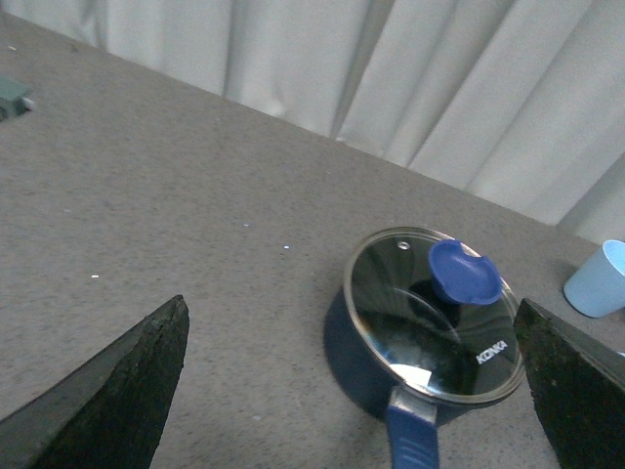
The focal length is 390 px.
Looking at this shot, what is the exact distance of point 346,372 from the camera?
32.9 cm

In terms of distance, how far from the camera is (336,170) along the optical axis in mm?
569

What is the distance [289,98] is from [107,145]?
0.872 ft

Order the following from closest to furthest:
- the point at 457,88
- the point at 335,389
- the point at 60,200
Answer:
the point at 335,389 → the point at 60,200 → the point at 457,88

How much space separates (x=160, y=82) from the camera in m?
0.60

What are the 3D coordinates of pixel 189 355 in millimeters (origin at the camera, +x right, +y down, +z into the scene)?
(-103, 97, 328)

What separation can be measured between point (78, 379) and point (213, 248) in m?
0.35

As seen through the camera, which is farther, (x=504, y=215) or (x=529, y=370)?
(x=504, y=215)

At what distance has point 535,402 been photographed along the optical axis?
0.299 feet

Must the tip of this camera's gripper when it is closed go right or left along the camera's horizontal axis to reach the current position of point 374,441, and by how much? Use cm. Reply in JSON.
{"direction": "right", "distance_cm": 4.2}

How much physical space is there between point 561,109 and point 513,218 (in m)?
0.17

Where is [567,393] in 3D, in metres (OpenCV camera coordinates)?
(0.053, 0.032, 0.080)

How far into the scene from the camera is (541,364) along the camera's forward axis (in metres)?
0.09

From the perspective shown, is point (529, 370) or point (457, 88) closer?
point (529, 370)

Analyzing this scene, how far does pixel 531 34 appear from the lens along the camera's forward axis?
17.74 inches

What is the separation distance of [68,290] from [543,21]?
1.866 ft

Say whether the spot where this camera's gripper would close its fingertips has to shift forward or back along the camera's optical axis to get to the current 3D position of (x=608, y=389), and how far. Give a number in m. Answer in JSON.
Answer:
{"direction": "back", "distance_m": 0.031}

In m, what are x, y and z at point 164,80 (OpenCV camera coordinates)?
(-0.232, -0.253, 0.611)

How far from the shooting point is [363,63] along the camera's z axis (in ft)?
1.78

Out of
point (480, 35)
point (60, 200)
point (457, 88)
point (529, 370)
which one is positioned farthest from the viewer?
point (457, 88)

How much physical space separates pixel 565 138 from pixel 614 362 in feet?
1.86

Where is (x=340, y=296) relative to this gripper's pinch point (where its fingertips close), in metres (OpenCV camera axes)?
(0.013, 0.028, 0.221)

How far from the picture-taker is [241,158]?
20.78 inches

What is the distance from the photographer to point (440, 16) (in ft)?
1.54

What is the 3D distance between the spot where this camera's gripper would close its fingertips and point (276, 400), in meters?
0.25

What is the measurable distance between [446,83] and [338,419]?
44.9cm

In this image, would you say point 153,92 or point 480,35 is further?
point 153,92
